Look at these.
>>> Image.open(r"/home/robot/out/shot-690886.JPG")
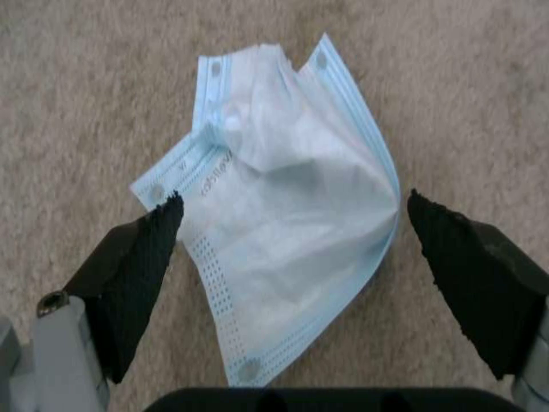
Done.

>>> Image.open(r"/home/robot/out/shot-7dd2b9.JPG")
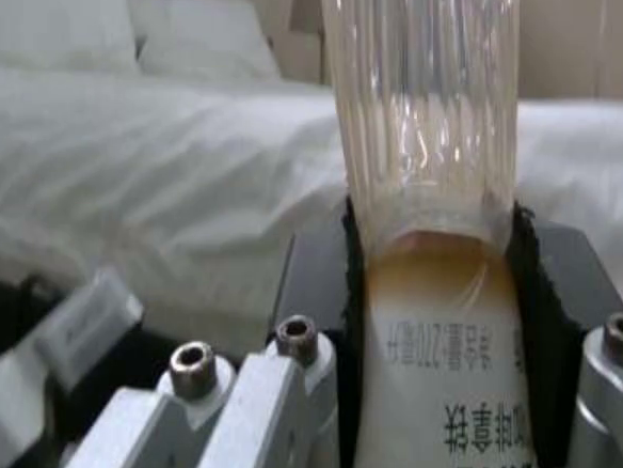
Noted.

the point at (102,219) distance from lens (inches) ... 26.1
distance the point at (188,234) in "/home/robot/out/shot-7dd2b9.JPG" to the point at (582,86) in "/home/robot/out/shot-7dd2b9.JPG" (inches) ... 130.7
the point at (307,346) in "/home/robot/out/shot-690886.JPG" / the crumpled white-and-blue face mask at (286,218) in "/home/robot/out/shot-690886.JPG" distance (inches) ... 1.7
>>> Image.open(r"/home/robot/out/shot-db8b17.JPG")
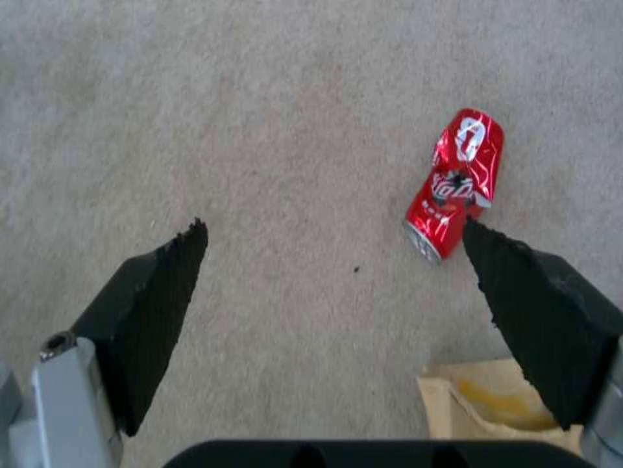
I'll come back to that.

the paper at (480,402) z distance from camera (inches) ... 11.4
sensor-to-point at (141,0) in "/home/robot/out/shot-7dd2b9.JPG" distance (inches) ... 73.9
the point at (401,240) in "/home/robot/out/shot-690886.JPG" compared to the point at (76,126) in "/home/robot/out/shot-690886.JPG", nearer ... point at (401,240) in "/home/robot/out/shot-690886.JPG"
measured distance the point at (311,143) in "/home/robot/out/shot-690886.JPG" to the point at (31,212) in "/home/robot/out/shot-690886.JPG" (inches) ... 5.8
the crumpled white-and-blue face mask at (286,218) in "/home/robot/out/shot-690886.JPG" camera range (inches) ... 5.2
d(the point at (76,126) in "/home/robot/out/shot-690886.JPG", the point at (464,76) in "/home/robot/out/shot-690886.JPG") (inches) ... 9.0
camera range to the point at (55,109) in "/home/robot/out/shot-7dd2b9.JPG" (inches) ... 31.9
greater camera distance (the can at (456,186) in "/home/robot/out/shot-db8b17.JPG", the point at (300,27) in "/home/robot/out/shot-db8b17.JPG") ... point at (300,27) in "/home/robot/out/shot-db8b17.JPG"
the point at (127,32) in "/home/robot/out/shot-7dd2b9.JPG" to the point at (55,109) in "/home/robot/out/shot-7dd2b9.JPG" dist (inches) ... 38.5
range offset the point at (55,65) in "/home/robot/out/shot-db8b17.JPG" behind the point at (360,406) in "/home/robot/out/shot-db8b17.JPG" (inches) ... 9.0
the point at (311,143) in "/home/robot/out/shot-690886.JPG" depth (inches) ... 5.1
